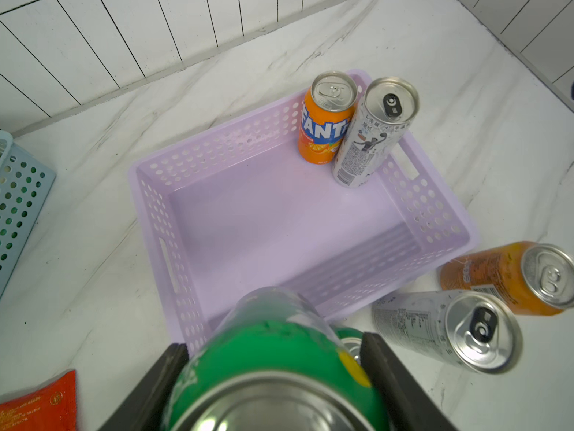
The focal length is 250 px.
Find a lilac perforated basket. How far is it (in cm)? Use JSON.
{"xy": [257, 227], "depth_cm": 35.3}
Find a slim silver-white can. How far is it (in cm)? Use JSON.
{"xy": [370, 136], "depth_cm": 25.4}
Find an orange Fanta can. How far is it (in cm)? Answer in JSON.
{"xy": [324, 124], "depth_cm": 28.8}
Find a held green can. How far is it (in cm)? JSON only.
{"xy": [269, 375], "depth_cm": 5.9}
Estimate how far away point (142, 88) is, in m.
0.437
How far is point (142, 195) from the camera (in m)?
0.292
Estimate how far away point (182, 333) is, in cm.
24.6
